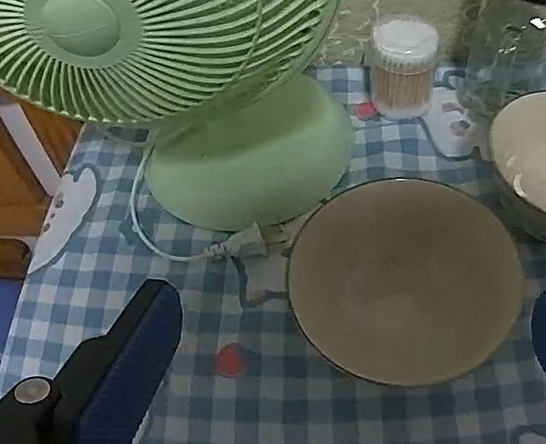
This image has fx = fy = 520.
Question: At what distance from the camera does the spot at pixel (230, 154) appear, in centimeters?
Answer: about 39.2 cm

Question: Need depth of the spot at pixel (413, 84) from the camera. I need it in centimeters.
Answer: about 38.9 cm

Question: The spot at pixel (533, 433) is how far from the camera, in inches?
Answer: about 10.3 in

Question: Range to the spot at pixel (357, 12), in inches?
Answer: about 16.7 in

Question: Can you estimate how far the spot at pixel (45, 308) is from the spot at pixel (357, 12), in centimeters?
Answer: about 35.6 cm

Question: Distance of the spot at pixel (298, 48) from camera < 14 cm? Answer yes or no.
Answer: no

